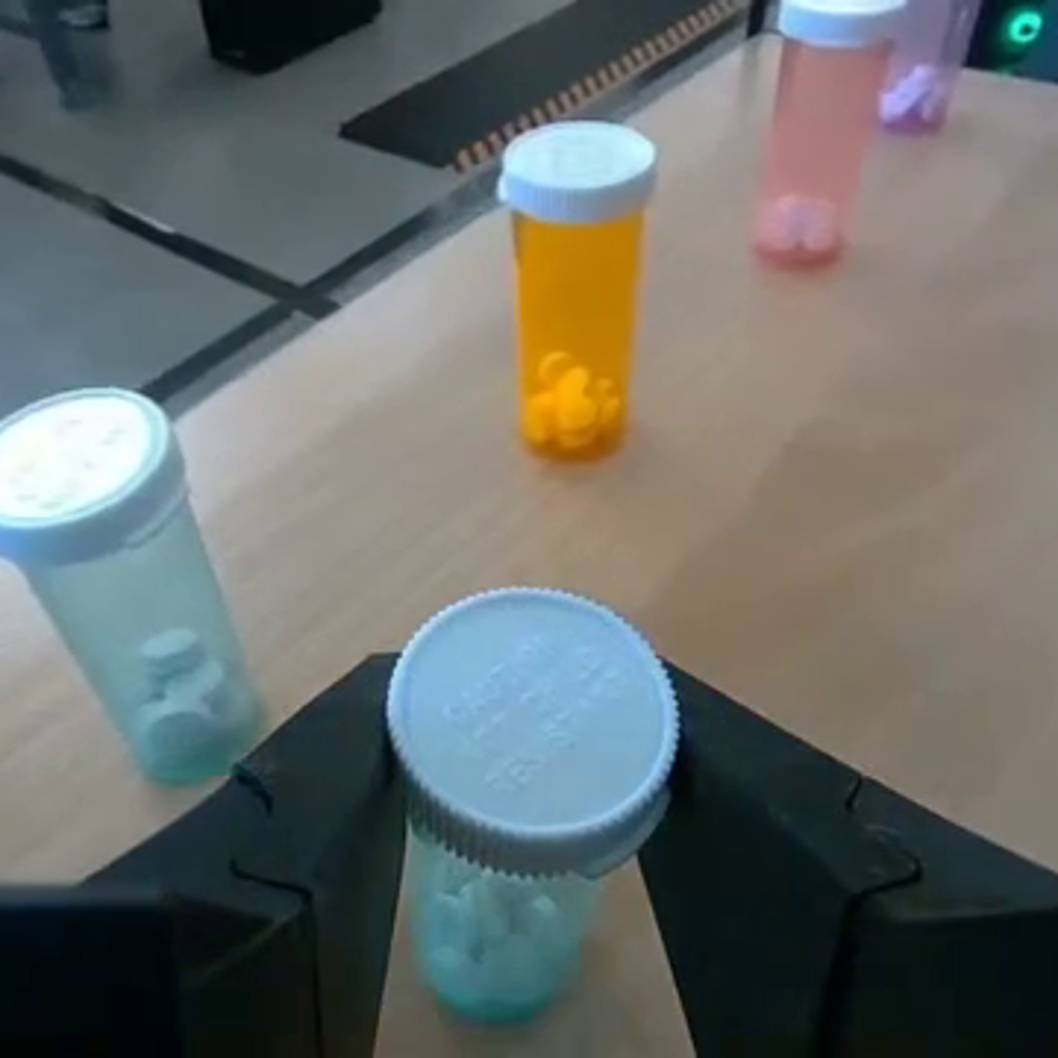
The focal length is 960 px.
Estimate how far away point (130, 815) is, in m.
0.15
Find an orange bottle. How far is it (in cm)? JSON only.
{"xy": [577, 163], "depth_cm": 16.4}
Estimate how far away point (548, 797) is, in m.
0.08
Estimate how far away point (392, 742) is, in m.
0.08
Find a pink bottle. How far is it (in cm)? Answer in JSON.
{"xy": [827, 130], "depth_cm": 22.5}
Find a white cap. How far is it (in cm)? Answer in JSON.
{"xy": [533, 709], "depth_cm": 8.7}
